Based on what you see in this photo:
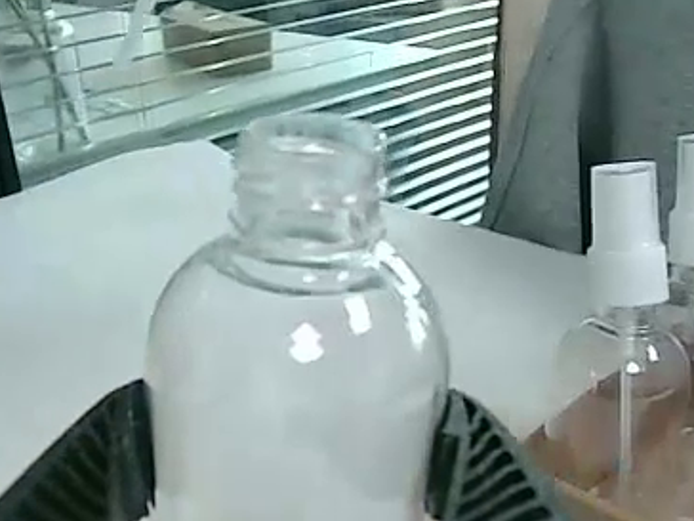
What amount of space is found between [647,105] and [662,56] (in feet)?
0.103

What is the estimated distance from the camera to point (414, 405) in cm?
12.1

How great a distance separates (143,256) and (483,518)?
0.567m

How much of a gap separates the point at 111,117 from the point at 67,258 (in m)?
0.331

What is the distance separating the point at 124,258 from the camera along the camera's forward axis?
64.1 centimetres

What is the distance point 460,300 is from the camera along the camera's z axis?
1.861 ft

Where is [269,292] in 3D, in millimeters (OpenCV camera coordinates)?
(-10, 4, 114)

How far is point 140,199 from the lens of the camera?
0.770 metres

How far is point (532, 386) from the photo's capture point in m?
0.464

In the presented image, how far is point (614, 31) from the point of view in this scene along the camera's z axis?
0.537 metres

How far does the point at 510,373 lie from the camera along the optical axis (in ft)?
1.572

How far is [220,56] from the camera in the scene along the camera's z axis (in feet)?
3.302

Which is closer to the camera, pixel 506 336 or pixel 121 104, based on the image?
pixel 506 336

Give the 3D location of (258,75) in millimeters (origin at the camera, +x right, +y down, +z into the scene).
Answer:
(-107, -222, 1044)

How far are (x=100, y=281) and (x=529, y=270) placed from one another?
30.3cm

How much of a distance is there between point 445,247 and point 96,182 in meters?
0.363

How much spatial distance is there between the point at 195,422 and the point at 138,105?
0.877 metres

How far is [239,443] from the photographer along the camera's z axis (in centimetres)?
11.8

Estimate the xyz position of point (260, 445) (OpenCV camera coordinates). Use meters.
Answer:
(-0.012, 0.026, 0.117)

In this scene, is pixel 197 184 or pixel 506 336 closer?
pixel 506 336
